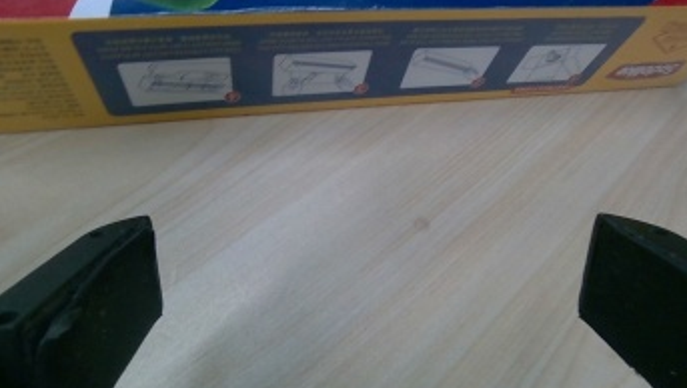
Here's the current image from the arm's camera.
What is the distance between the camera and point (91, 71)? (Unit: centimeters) Somewhere near 14.2 cm.
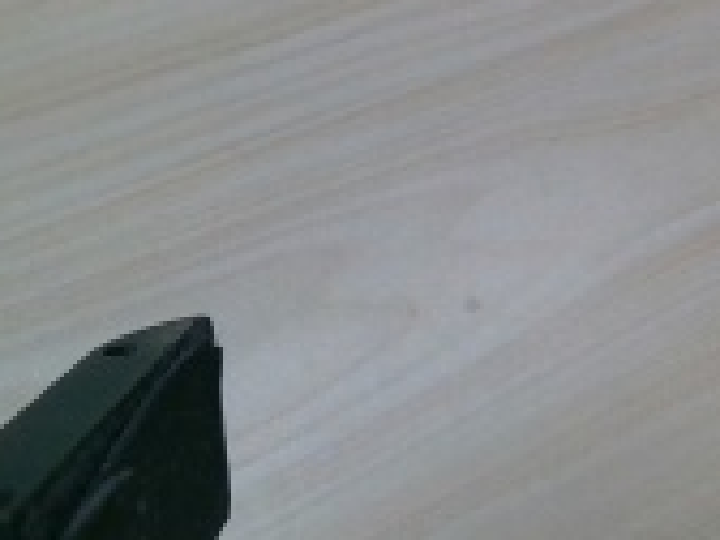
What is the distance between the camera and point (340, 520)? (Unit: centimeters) Somewhere near 20.8 cm.
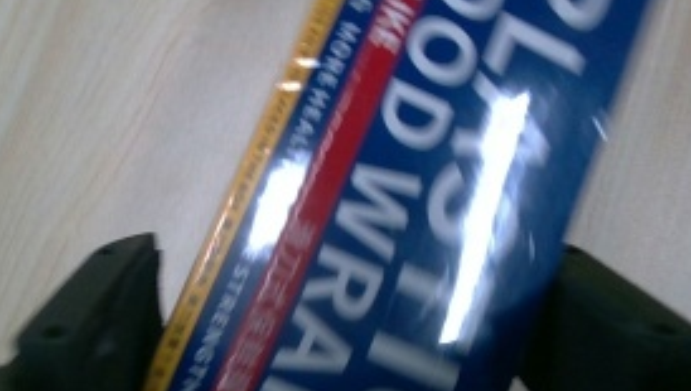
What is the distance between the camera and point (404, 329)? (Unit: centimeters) Somewhere near 8.0 cm.
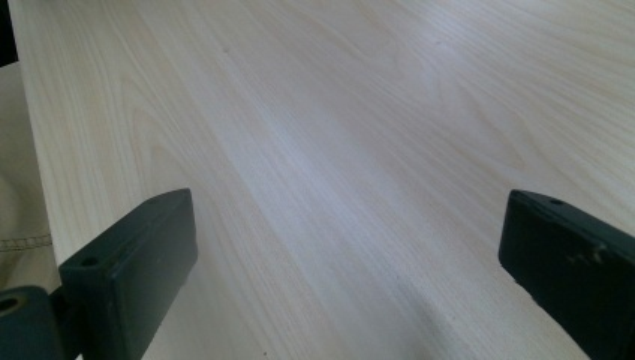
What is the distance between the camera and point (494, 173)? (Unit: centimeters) Somewhere near 17.5 cm.
